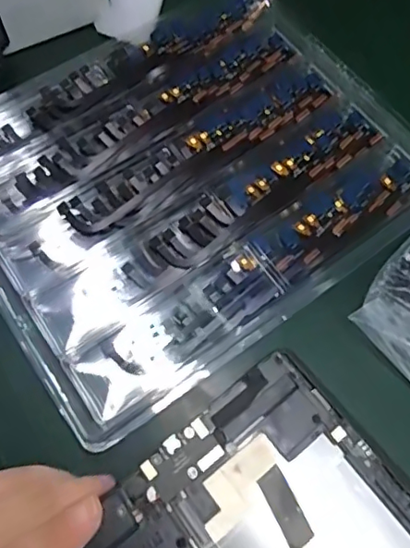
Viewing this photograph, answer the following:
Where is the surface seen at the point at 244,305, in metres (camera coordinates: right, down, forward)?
(0.022, 0.017, 0.311)

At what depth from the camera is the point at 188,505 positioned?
0.260 m

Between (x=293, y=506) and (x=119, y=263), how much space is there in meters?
0.154

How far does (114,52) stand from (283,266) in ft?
0.621

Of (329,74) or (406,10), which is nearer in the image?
(329,74)

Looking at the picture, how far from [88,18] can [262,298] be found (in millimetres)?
253

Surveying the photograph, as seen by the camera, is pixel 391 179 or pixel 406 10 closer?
pixel 391 179

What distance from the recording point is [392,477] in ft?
0.877

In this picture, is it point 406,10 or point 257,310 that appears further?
point 406,10

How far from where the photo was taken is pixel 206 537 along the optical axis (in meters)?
0.256

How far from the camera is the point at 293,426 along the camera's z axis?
0.272 meters

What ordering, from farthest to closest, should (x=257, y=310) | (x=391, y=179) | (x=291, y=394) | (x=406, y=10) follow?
1. (x=406, y=10)
2. (x=391, y=179)
3. (x=257, y=310)
4. (x=291, y=394)

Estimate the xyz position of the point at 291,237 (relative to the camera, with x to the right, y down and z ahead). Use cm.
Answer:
(5.2, -2.2, 33.1)

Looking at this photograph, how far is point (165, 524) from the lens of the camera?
0.257 metres

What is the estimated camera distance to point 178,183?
1.073 ft

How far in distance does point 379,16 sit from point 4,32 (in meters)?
0.953

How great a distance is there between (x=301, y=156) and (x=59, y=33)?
8.17 inches

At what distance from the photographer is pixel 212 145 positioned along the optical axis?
1.117 ft

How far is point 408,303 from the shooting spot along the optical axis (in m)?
0.317

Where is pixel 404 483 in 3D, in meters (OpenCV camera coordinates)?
(0.093, 0.097, 0.267)

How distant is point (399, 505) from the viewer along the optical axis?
0.263 meters

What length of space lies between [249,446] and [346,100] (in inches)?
9.18

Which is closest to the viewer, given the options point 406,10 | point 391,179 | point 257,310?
point 257,310
